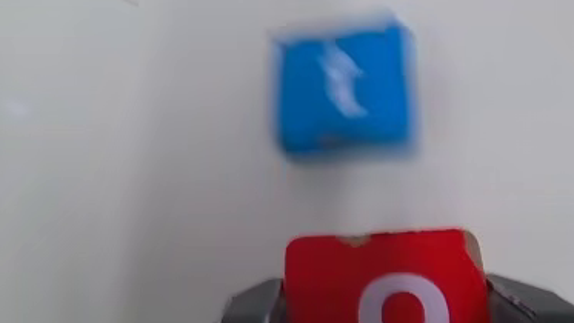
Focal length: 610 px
1. The blue block at pixel (342,82) less wide than 70 mm? Reply YES or NO.
YES
2. What's the z-distance of the blue block at pixel (342,82) from the camera? (in millimeters) Answer in a sentence.
Seen from the camera, the blue block at pixel (342,82) lies at a depth of 132 mm.
